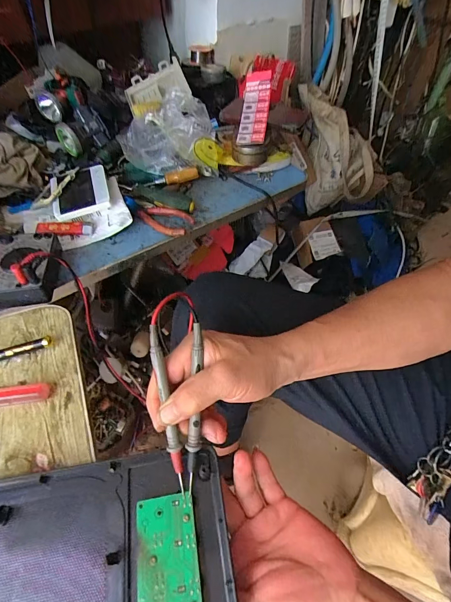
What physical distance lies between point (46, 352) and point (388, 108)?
1205mm

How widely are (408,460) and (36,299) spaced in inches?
19.75

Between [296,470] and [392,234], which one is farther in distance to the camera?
[392,234]

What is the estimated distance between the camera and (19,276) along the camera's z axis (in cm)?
38.6

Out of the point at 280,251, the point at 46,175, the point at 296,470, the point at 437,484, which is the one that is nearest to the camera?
the point at 437,484

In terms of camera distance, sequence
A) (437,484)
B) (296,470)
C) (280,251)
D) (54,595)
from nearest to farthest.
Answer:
(54,595)
(437,484)
(296,470)
(280,251)

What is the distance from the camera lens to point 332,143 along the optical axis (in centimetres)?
80.5

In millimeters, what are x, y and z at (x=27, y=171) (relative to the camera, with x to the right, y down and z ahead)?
(-330, -217, 541)

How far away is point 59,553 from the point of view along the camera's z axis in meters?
0.266

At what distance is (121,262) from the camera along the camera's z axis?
1.580 ft

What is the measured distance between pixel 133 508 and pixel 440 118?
5.668 ft

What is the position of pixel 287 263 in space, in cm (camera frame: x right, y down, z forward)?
(17.7, -10.8, 93.0)

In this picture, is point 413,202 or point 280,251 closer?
point 280,251

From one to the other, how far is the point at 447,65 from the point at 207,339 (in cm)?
161.5

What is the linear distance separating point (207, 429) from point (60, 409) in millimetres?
163

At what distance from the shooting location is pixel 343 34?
0.885 metres

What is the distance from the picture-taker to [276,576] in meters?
0.255

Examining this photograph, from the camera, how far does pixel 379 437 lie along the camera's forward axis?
0.394 metres

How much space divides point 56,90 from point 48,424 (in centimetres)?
60.4

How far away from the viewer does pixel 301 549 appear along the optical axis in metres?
0.277

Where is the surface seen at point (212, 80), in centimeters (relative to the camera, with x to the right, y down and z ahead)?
(-2.9, -49.2, 72.2)

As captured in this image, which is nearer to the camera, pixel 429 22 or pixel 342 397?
pixel 342 397

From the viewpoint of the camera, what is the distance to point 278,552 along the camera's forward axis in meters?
0.280
